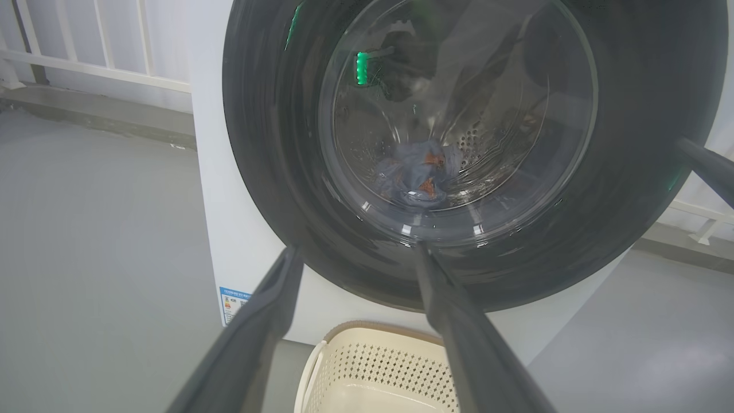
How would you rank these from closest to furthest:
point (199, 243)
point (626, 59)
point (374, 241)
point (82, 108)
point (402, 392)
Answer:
point (626, 59)
point (374, 241)
point (402, 392)
point (199, 243)
point (82, 108)

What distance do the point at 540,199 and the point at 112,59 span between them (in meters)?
1.517

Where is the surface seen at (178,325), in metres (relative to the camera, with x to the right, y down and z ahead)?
(-0.388, 0.213, 0.550)

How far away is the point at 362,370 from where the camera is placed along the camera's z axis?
516 mm

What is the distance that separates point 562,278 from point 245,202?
17.08 inches

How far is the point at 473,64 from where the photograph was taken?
28.1 centimetres

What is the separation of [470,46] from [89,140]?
1464 mm

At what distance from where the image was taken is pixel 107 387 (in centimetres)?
43.0

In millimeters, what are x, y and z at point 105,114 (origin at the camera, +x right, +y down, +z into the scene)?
(-1051, -426, 1047)

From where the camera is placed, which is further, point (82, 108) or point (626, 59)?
point (82, 108)

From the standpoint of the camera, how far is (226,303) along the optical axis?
1.658 ft

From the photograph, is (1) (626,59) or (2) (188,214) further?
(2) (188,214)

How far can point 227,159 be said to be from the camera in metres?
0.355

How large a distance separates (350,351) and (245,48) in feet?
1.530

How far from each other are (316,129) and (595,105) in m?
0.295

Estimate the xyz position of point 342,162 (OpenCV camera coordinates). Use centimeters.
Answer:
(-3.4, -7.4, 35.2)

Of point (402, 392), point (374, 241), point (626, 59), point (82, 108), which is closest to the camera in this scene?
point (626, 59)

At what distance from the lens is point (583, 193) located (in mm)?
307

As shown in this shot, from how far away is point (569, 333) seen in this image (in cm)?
73.9

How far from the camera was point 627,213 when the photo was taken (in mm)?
299

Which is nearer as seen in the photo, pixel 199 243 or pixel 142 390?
pixel 142 390

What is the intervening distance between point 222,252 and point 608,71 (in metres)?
0.533

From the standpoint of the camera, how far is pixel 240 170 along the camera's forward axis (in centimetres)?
33.0
